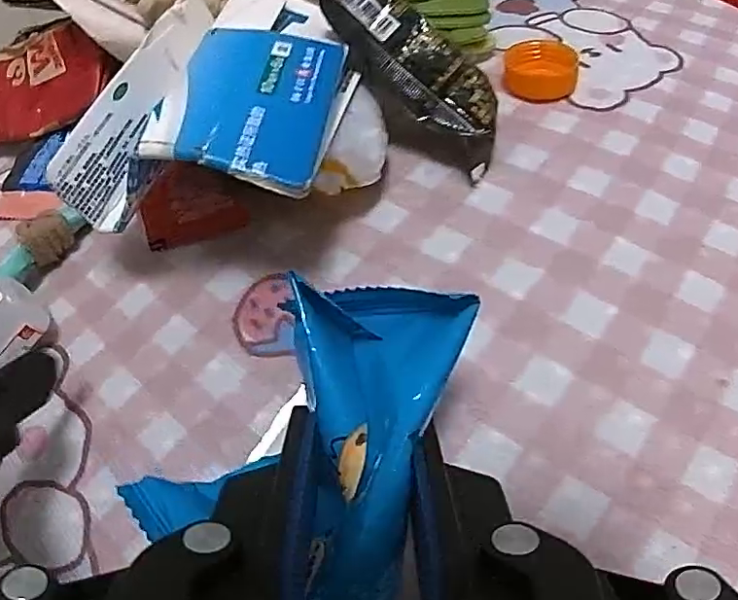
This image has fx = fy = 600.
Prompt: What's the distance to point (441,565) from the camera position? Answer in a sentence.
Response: That's 3.0 inches.

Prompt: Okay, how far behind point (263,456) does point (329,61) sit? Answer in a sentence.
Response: Point (329,61) sits 0.9 inches further back.

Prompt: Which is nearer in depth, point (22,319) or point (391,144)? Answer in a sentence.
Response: The nearer one is point (22,319).

